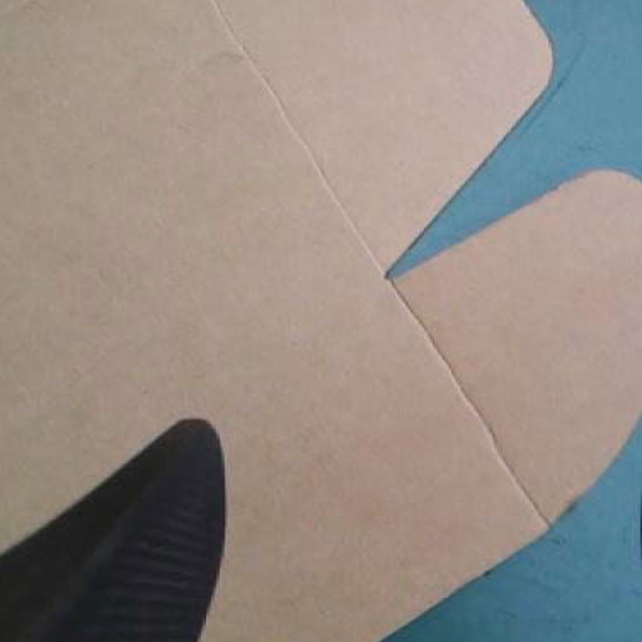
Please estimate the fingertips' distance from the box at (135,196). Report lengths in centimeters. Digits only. 21.2
